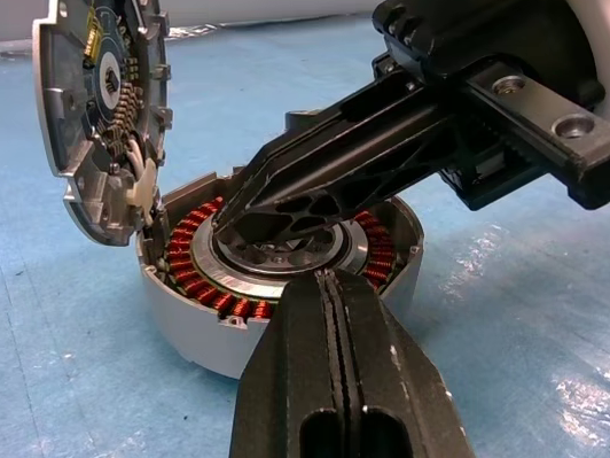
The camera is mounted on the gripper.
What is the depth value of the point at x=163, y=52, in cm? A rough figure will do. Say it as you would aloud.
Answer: Sixteen centimetres
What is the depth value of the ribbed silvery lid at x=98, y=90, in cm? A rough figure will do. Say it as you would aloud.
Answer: Twelve centimetres
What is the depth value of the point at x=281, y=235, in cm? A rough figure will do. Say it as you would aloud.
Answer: Thirteen centimetres
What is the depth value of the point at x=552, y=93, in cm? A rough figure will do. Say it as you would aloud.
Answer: Nine centimetres
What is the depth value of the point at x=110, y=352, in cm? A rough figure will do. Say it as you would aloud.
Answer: Fifteen centimetres
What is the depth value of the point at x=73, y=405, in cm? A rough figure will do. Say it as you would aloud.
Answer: Thirteen centimetres
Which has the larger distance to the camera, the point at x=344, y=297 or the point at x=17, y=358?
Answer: The point at x=17, y=358
